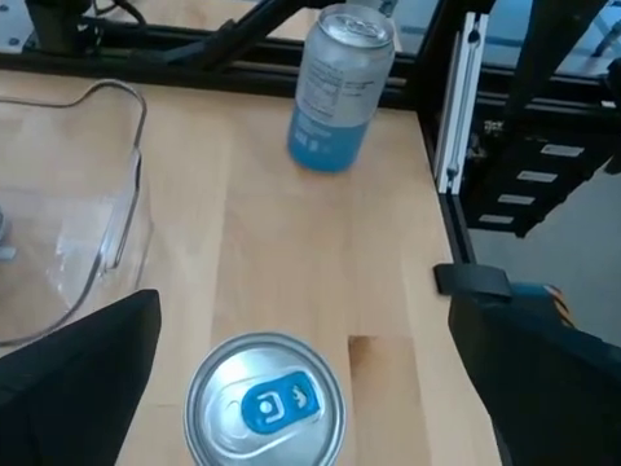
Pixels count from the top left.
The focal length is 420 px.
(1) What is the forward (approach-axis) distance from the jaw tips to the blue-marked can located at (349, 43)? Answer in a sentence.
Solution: Only counting the approach direction, the blue-marked can located at (349, 43) is forward of the fingertip plane by 8.3 inches.
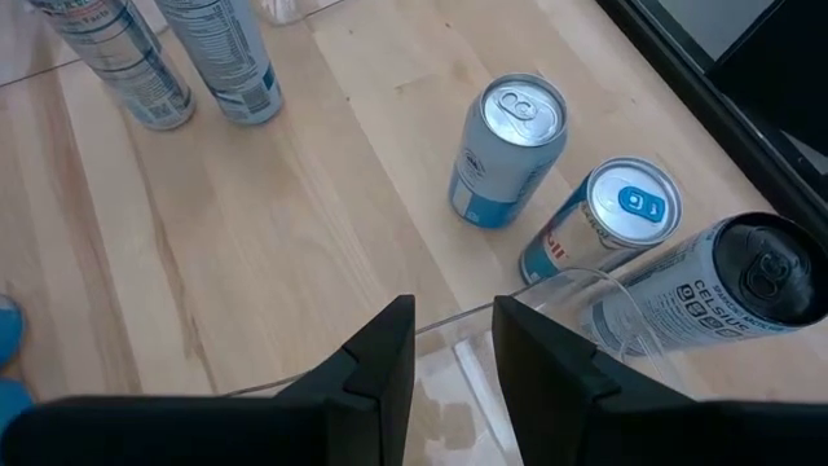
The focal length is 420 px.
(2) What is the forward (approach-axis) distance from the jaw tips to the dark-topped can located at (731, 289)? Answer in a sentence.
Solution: Only counting the approach direction, the dark-topped can located at (731, 289) is forward of the fingertip plane by 2.7 inches.
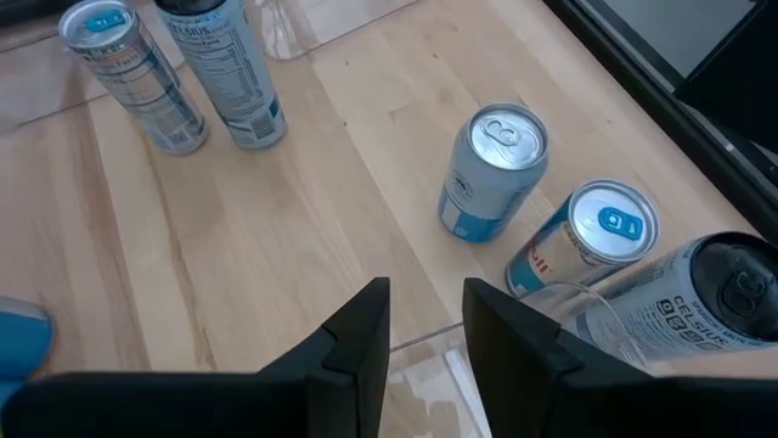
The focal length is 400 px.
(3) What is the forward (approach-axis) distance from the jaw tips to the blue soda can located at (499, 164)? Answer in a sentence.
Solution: Only counting the approach direction, the blue soda can located at (499, 164) is forward of the fingertip plane by 6.0 inches.
